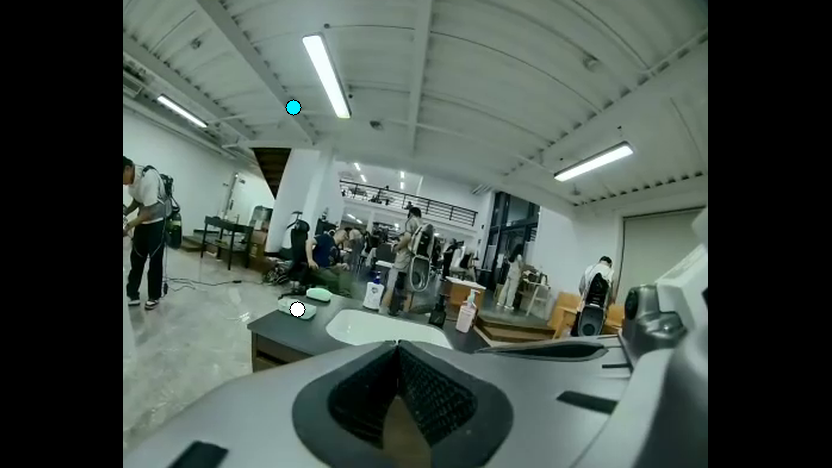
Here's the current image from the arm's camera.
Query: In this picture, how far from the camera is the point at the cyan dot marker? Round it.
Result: 7 feet
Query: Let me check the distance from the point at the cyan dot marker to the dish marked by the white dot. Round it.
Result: 10 feet
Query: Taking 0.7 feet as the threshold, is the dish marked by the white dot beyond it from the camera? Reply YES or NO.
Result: YES
